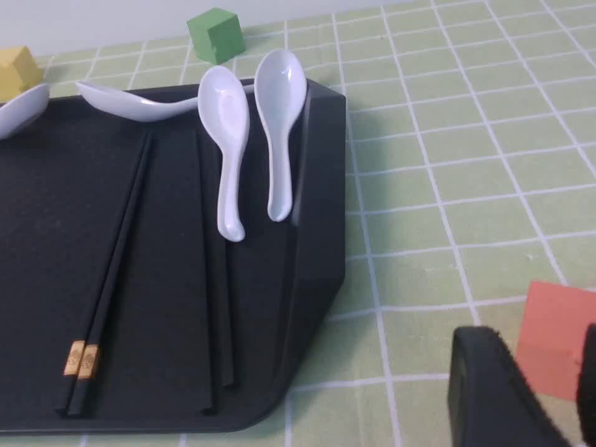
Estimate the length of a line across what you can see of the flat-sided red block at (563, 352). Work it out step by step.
Physical size ≈ 4.8 cm
Opposite edges: (555, 397), (576, 288)
Size in pixels = √((576 - 555)² + (397 - 288)²) = 111 px
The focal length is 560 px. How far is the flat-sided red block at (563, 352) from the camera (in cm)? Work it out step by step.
Distance = focal length × physical size / size in pixels = 560 × 4.8 / 111 = 24.2 cm
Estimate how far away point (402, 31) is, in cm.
51.5
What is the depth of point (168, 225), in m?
0.361
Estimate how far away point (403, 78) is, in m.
0.457
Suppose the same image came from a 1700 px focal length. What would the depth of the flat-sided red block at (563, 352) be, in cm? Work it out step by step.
Distance = focal length × physical size / size in pixels = 1700 × 4.8 / 111 = 73.5 cm
